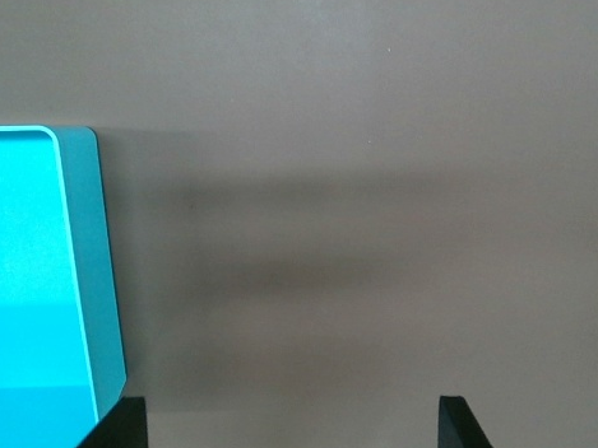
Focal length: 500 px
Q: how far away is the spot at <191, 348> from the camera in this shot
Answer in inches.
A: 22.8 inches
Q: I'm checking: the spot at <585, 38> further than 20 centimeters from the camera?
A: yes
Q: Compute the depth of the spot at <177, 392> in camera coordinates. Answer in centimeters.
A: 59.6 centimeters
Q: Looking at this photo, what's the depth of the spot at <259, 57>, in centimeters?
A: 48.5 centimeters
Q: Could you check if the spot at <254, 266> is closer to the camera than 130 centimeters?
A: yes
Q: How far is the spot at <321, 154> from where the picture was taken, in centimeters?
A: 51.2 centimeters
